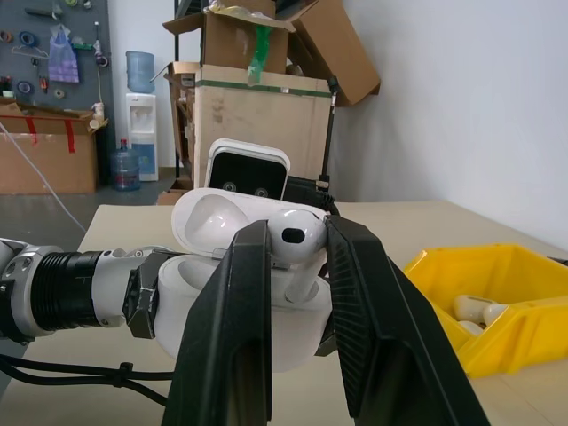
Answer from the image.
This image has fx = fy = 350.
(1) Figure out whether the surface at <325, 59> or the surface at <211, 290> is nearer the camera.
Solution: the surface at <211, 290>
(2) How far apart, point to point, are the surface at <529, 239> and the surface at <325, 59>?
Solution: roughly 66.1 cm
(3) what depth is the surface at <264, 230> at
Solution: roughly 8.8 cm
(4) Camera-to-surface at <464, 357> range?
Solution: roughly 31.3 cm
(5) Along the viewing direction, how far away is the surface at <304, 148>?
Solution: roughly 103.0 cm
